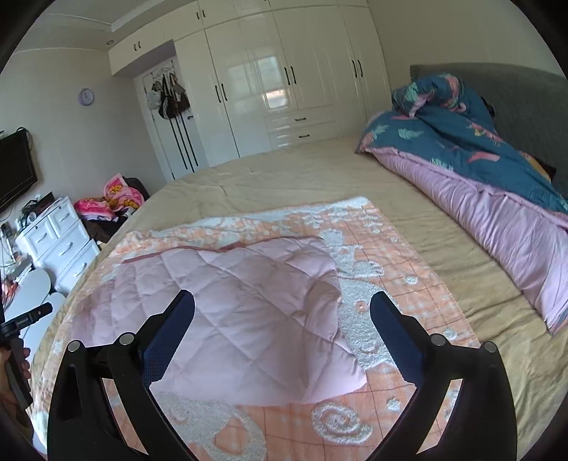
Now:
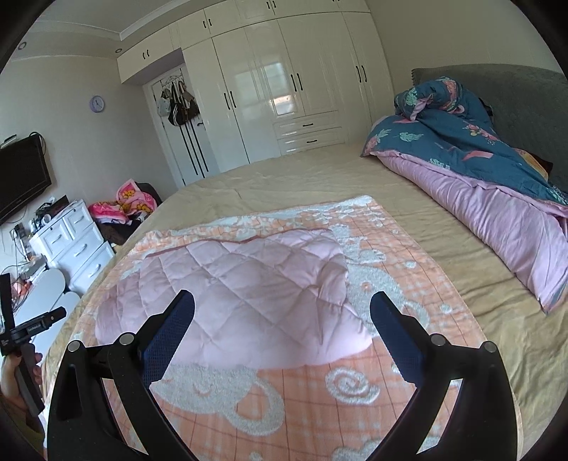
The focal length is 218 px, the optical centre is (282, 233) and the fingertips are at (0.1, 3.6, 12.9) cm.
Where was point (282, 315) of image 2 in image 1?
[262, 350]
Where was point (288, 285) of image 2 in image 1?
[269, 311]
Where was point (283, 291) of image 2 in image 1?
[262, 320]
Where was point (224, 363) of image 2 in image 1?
[198, 397]
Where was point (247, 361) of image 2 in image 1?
[222, 397]
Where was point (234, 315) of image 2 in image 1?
[207, 345]
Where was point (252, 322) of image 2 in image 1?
[227, 356]
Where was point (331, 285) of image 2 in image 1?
[320, 316]
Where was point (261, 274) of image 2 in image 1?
[238, 295]
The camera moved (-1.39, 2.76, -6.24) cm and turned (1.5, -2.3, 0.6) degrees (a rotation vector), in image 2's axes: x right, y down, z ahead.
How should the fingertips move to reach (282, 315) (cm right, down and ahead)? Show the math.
Same point in image 1: (262, 350)
Lens distortion: too large to triangulate
Depth by eye ≈ 28.4 cm
Right of the camera ≈ 0.0 cm
Down from the camera ≈ 11.3 cm
From the fingertips = (right, down, depth) − fingertips = (0.0, 11.3, 28.4) − (0.1, 3.6, 12.9) = (-0.1, 7.7, 15.5) cm
Between the fingers? no
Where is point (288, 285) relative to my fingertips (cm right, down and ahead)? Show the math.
Same point in image 1: (269, 311)
Lens distortion: too large to triangulate
Depth by eye ≈ 32.6 cm
Right of the camera ≈ 0.9 cm
Down from the camera ≈ 8.0 cm
From the fingertips = (right, down, depth) − fingertips = (0.9, 8.0, 32.6) − (0.1, 3.6, 12.9) = (0.8, 4.4, 19.7) cm
Between the fingers? no
